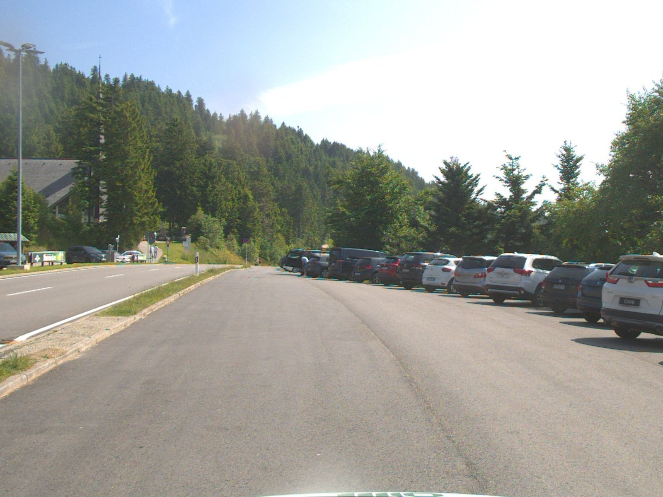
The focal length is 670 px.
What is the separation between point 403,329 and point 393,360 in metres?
3.77

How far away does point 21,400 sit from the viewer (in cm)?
657

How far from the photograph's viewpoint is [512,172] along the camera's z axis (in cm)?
4296

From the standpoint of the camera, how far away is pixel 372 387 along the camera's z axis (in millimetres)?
7432

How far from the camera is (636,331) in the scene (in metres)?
13.3

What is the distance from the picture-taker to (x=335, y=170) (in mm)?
60709

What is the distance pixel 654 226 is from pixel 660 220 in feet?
19.1

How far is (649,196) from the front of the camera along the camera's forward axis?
26.4 meters

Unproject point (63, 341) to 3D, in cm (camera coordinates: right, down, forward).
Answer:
(-394, 130, 1001)

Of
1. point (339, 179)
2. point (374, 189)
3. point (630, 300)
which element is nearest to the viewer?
point (630, 300)

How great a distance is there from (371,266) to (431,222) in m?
15.0

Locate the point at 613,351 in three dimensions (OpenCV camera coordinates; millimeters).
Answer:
(4592, 1591, 10732)

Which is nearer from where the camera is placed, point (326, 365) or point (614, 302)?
point (326, 365)

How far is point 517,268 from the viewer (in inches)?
853

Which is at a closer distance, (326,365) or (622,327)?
(326,365)

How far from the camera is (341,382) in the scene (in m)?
7.58

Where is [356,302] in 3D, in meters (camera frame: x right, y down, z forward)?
(0.73, 1.51, 19.56)

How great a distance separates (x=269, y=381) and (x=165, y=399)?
1.37 meters

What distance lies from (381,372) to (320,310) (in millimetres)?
8663

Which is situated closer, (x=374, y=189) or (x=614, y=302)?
(x=614, y=302)

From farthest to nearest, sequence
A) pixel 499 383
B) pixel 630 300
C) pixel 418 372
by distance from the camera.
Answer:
pixel 630 300
pixel 418 372
pixel 499 383

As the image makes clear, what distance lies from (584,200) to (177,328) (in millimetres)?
21962

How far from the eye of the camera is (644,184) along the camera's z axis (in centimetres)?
2547
